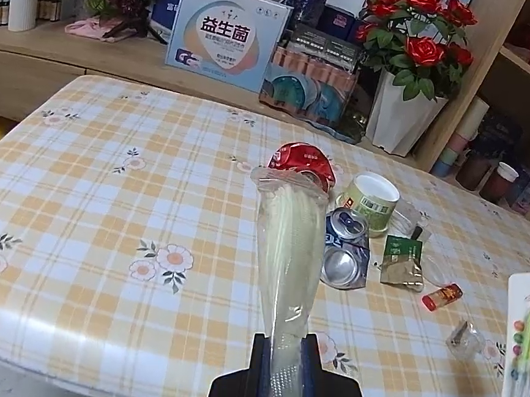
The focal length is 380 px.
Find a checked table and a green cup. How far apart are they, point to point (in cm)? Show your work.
Checked table: pixel (90, 219), depth: about 37.7 cm
Green cup: pixel (371, 201), depth: about 50.2 cm
Difference in the image plane: about 33.5 cm
Depth difference = 50.2 - 37.7 = 12.5 cm
Straight-line distance = sqrt(difference in the image plane^2 + depth difference^2) = sqrt(33.5^2 + 12.5^2) = 35.8 cm
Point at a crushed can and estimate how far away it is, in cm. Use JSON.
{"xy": [347, 250], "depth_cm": 47.1}
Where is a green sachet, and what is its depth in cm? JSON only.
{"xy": [402, 259], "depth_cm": 48.7}
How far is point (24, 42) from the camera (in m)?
0.783
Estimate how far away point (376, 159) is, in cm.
76.3
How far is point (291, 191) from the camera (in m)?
0.147
